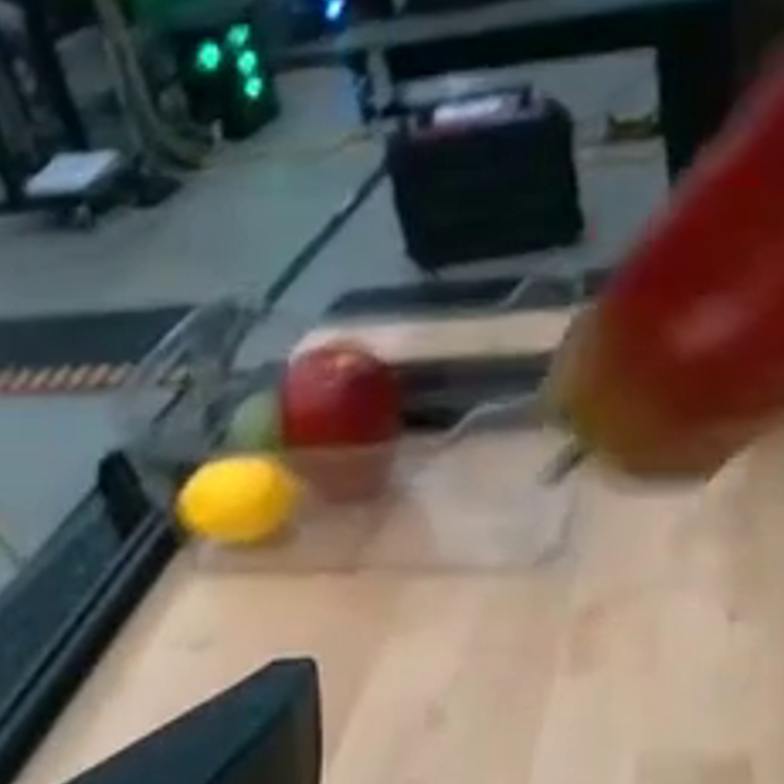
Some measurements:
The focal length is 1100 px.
- Is the lemon's pixel x-coordinate greater than half the image width?
= no
- Because of the lemon, which side of the frame is the safe lane, right or left?
= right
